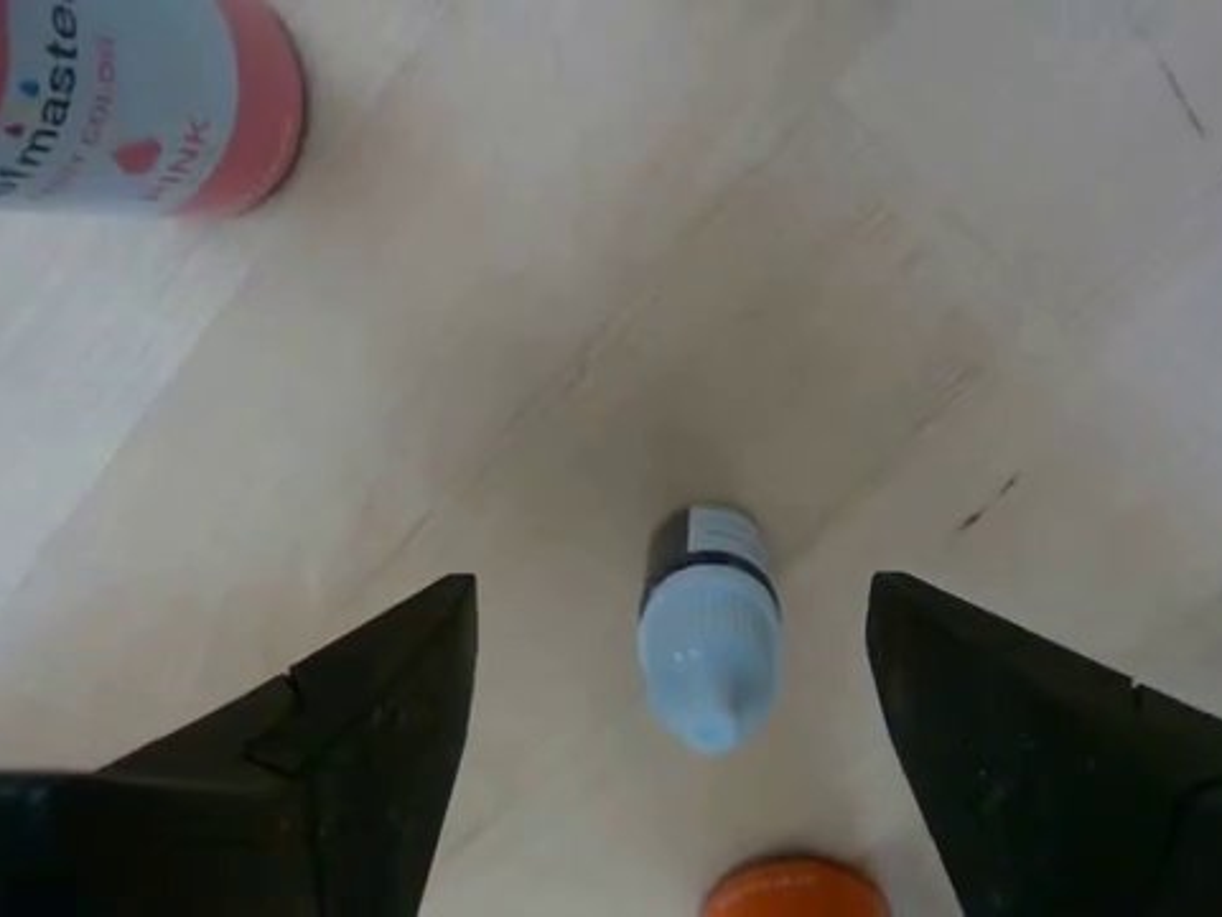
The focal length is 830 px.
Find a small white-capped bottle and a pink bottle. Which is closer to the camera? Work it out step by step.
Small white-capped bottle: pixel (711, 625), depth ≈ 10.1 cm
Pink bottle: pixel (31, 103), depth ≈ 7.2 cm
Compare the depths: 7.2 < 10.1
Closer: pink bottle
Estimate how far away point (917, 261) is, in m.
0.117
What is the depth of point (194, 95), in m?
0.094
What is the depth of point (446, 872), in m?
0.158
